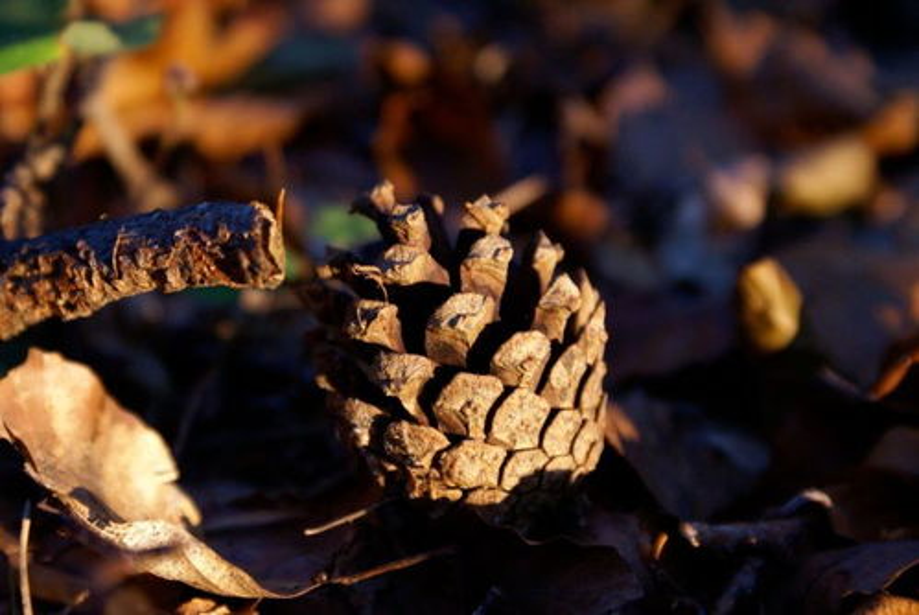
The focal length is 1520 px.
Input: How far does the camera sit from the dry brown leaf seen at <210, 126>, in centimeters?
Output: Somewhere near 36 centimeters.
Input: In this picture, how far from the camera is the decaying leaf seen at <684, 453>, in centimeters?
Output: 25 centimeters, roughly.
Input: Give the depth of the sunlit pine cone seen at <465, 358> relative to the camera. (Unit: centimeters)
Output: About 21 centimeters from the camera.
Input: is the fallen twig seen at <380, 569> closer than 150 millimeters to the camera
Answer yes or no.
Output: no
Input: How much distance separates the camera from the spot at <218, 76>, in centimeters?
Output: 38 centimeters, roughly.
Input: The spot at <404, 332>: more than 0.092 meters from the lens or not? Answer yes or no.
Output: yes
